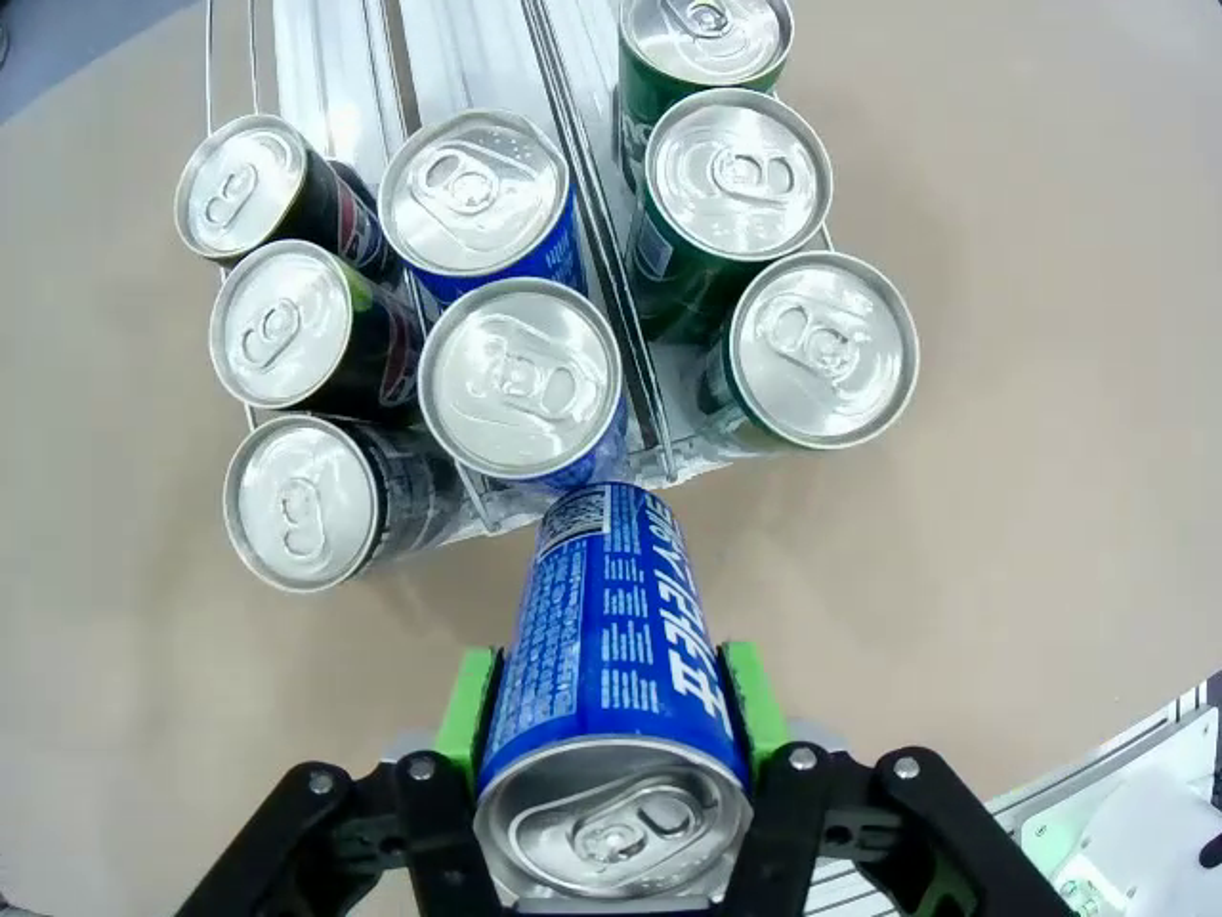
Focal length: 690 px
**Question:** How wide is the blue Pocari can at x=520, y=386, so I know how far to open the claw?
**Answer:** About 2.0 in.

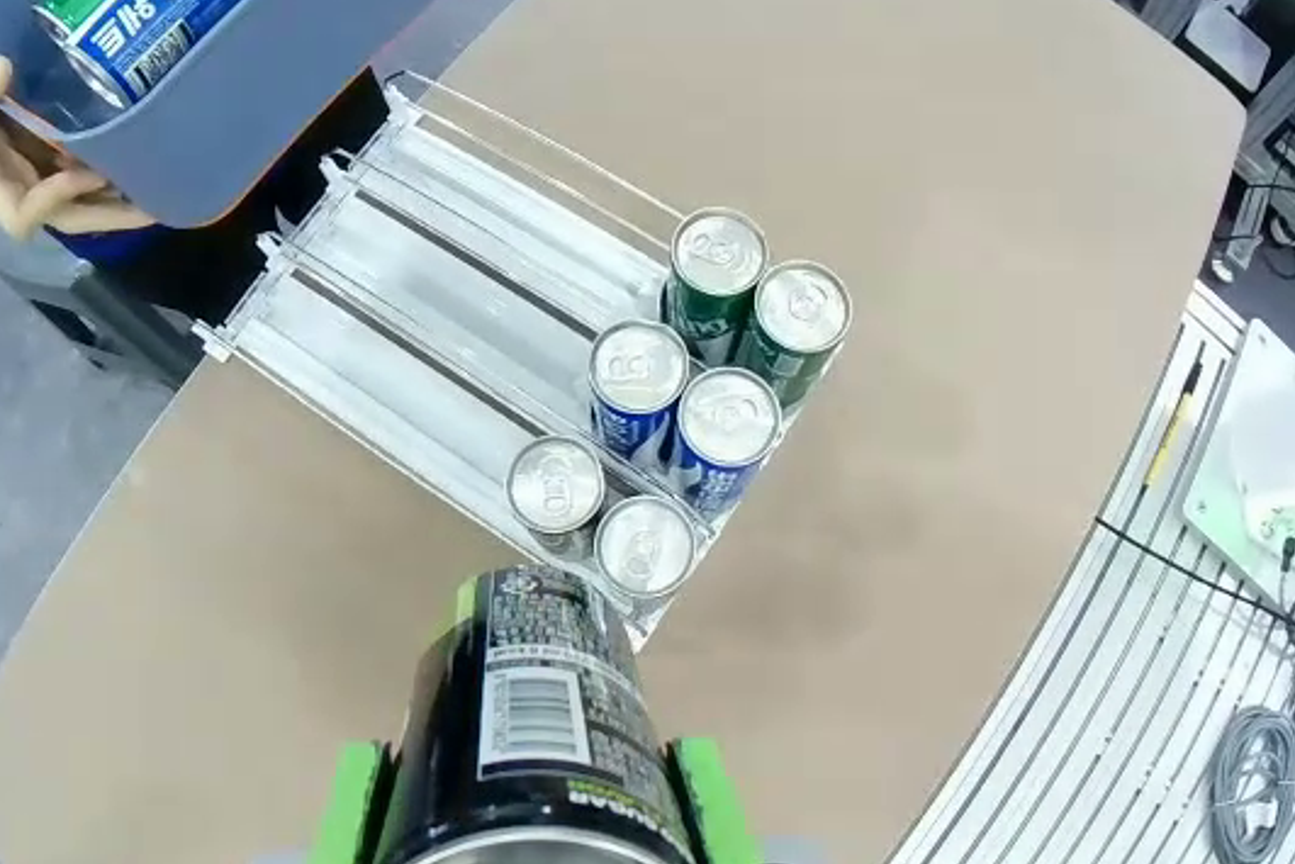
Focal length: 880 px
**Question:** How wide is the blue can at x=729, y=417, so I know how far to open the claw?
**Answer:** About 1.9 in.

